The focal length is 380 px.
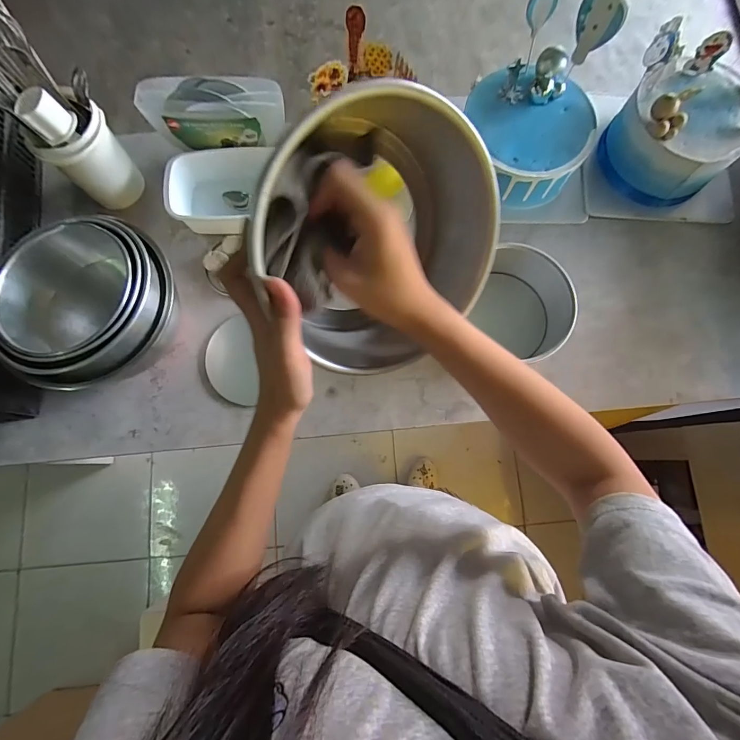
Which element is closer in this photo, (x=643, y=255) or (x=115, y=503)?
(x=643, y=255)

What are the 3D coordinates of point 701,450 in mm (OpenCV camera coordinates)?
(722, 180, 815)

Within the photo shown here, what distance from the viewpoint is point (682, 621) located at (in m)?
0.184

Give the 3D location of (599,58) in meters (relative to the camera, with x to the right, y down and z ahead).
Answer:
(0.983, -1.323, 1.692)

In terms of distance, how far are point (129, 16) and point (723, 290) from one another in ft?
7.809

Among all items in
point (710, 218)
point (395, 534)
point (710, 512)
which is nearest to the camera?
point (395, 534)

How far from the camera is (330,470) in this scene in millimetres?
1214

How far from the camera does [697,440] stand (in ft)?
2.695

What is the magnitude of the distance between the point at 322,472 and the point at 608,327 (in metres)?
0.883

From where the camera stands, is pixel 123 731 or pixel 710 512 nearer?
pixel 123 731

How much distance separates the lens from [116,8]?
5.742 feet

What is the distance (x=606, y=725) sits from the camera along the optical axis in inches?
5.97

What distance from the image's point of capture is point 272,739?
0.162 m

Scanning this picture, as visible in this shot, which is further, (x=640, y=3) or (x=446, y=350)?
(x=640, y=3)

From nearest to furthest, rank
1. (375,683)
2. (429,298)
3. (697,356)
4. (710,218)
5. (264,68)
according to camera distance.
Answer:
(375,683) → (429,298) → (697,356) → (710,218) → (264,68)

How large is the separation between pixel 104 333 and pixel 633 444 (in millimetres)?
1160

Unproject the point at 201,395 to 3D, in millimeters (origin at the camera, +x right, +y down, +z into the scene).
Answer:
(-278, 47, 636)

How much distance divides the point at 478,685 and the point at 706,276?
785mm

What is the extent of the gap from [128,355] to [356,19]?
575 mm

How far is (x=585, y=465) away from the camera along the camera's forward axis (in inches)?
11.25

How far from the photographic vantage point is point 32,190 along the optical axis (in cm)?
70.4

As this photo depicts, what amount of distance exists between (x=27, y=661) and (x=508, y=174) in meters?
1.821

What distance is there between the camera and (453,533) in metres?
0.334
